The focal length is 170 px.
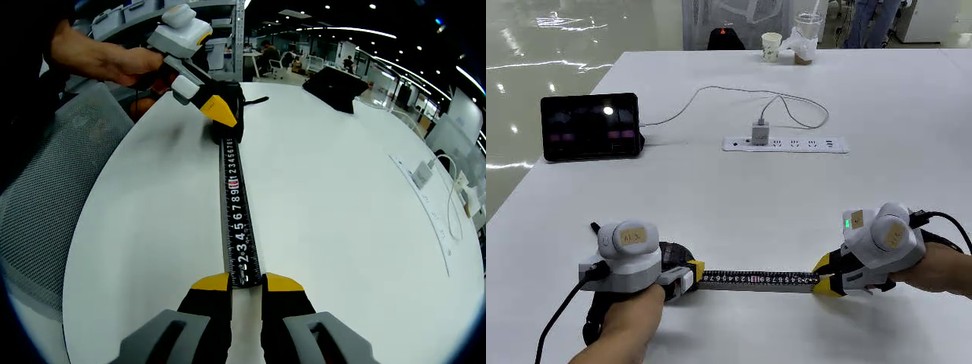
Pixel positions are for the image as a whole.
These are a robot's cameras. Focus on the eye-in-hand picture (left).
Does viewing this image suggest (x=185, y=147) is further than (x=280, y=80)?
No

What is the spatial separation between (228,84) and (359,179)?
0.24m

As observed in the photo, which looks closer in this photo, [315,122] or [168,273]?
[168,273]

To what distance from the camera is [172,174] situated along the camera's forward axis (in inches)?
8.11

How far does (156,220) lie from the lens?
16.0 cm

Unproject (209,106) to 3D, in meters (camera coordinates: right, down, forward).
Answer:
(-0.043, -0.097, 0.194)

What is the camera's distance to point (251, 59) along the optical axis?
3106 millimetres

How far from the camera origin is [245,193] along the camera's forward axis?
6.63 inches

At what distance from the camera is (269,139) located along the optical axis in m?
0.26

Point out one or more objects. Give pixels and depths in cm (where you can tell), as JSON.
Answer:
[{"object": "case", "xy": [238, 127], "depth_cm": 22.9}, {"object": "blade", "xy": [234, 208], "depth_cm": 15.2}, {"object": "grey mesh chair", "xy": [66, 172]}]

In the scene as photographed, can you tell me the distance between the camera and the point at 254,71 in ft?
10.93

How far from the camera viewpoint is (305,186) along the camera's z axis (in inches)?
7.71

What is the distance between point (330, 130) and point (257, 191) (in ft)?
0.78

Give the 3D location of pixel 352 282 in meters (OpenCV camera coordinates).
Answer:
(0.108, 0.097, 0.114)

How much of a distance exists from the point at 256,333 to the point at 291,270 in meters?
0.07

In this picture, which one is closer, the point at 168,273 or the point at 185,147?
the point at 168,273

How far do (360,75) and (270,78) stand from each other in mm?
2932

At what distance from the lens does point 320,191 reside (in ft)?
0.63
